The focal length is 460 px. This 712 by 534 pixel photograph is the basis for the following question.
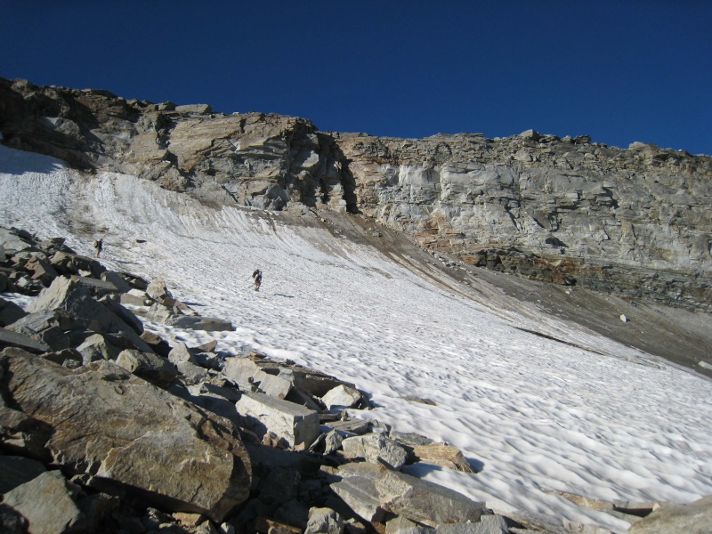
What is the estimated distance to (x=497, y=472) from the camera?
4312 millimetres

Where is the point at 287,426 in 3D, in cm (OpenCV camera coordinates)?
(-58, 135, 391)

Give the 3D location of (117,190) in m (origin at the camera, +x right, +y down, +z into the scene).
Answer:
(-16.61, -5.31, 32.25)

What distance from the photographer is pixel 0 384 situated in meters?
2.68

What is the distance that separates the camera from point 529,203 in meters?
41.8

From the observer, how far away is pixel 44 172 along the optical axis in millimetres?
31156

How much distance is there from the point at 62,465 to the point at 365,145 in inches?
1782

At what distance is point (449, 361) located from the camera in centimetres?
957

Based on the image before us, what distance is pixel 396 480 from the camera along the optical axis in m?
3.08

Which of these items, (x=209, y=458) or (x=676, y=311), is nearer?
(x=209, y=458)

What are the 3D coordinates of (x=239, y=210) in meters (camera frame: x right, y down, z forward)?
(-8.86, -4.31, 35.28)

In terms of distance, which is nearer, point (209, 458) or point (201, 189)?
point (209, 458)

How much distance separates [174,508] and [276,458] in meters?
0.90

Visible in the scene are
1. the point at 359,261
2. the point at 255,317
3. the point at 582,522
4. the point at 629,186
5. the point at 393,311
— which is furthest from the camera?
the point at 629,186

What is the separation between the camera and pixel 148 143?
3928 cm

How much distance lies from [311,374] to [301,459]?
2566 mm

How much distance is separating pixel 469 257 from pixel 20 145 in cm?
3405

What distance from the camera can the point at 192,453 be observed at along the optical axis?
2.66 m

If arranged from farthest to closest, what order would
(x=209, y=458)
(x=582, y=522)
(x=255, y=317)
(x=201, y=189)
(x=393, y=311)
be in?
(x=201, y=189), (x=393, y=311), (x=255, y=317), (x=582, y=522), (x=209, y=458)

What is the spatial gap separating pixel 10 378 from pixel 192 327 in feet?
17.2

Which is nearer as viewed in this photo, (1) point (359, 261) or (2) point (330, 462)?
(2) point (330, 462)

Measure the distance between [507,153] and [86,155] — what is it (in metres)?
37.0

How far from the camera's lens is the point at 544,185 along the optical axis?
140 feet
